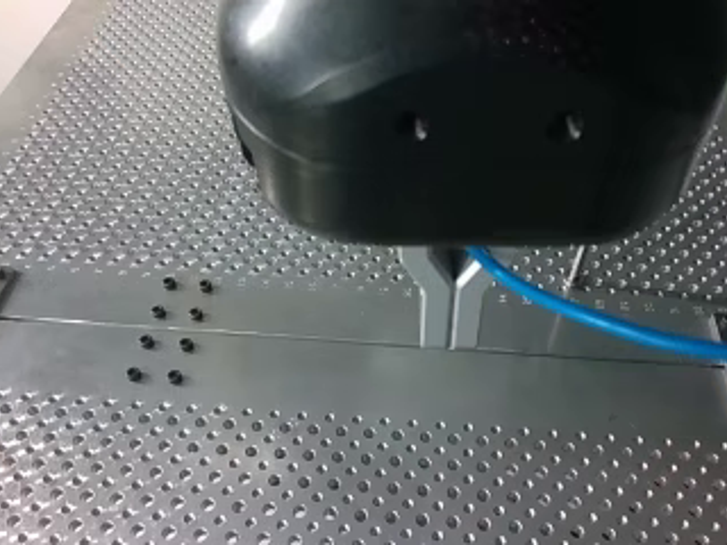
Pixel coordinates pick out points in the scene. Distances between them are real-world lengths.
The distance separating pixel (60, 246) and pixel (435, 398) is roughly 35.4 cm.
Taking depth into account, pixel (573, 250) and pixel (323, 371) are 24.9 cm apart.
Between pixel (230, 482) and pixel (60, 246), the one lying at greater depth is pixel (60, 246).
